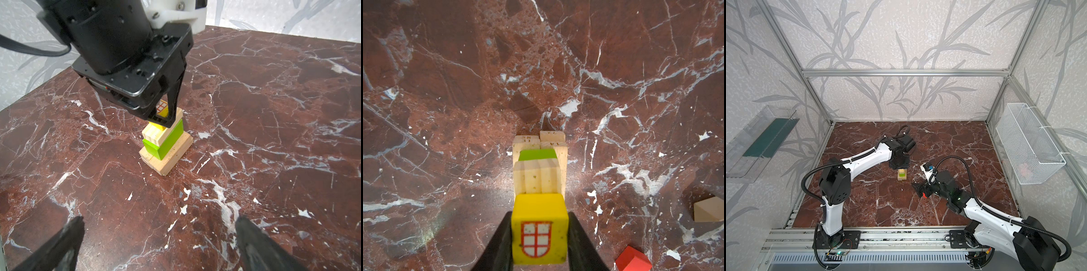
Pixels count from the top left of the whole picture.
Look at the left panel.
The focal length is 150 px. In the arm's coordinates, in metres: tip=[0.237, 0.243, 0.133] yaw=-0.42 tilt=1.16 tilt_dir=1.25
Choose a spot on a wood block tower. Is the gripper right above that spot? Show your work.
Wood block tower: pixel (162, 145)
Going straight down, the gripper lands at: (178, 245)
Offset right in the picture ≈ -0.005 m
Offset up in the picture ≈ 0.105 m
Picture right, in the arm's axes = (cos(yaw), sin(yaw)) = (cos(-0.42), sin(-0.42)) = (0.913, -0.408)
Picture up, in the arm's axes = (-sin(yaw), cos(yaw)) = (0.408, 0.913)
Move = offset right · picture right + offset up · picture up = -0.005 · (0.913, -0.408) + 0.105 · (0.408, 0.913) = (0.038, 0.098) m
Goal = tip + move = (0.237, 0.243) + (0.038, 0.098) = (0.275, 0.341) m
Distance to move = √(0.038² + 0.098²) = 0.105 m
Lined up (within 0.02 m)? 0.105 ≥ 0.02, so no
